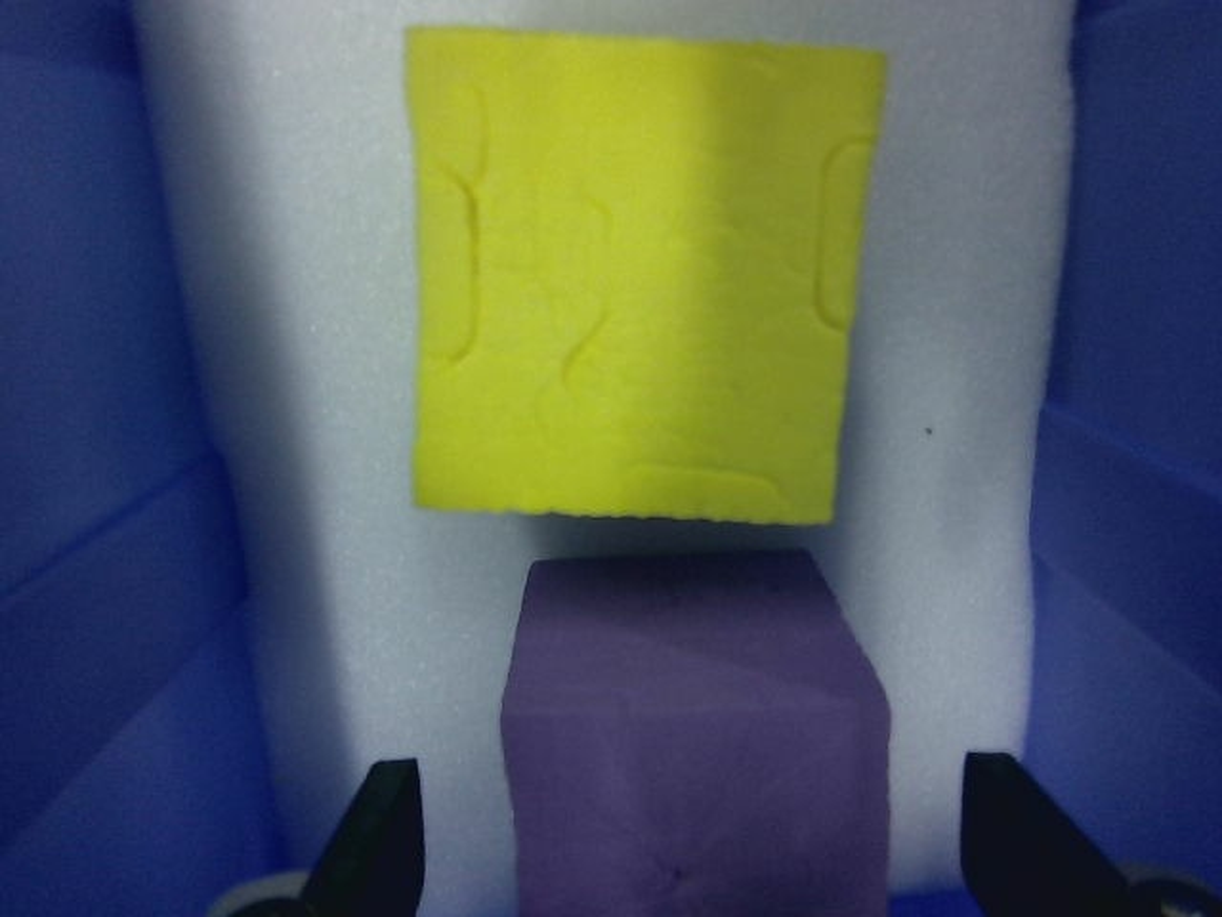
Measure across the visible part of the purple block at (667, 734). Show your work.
Actual size ≈ 6.1 cm
Endpoints: (503, 734), (888, 734)
Size in the image = 888 − 503 = 385 px
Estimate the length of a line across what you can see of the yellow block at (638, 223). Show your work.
Actual size ≈ 6.9 cm
Endpoints: (625, 516), (647, 39)
Size in the image = √((647 − 625)² + (516 − 39)²) = 478 px
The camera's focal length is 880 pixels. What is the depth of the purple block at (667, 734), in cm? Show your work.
Depth = focal length × actual size / size in the image = 880 × 6.1 / 385 = 13.9 cm
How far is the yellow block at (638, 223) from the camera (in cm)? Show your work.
Depth = focal length × actual size / size in the image = 880 × 6.9 / 478 = 12.7 cm
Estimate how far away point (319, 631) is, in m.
0.195
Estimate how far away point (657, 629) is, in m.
0.164
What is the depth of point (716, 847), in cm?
14.5
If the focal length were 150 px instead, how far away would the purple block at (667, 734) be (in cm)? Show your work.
Depth = focal length × actual size / size in the image = 150 × 6.1 / 385 = 2.4 cm
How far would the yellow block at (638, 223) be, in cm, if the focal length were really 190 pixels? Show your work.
Depth = focal length × actual size / size in the image = 190 × 6.9 / 478 = 2.7 cm
